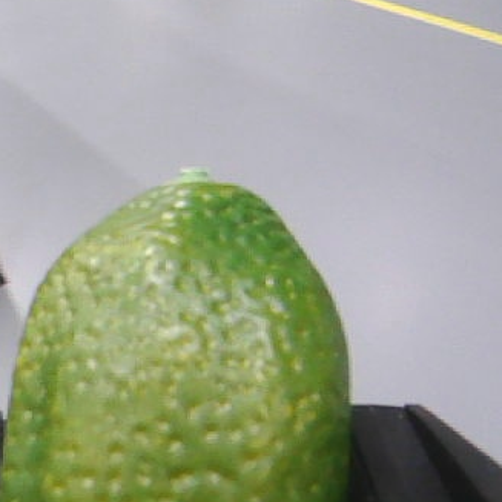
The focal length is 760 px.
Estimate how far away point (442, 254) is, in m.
1.765
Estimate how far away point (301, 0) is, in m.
3.174
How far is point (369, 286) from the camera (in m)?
1.713
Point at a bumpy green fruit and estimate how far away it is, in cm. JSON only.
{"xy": [175, 472], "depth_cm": 9.7}
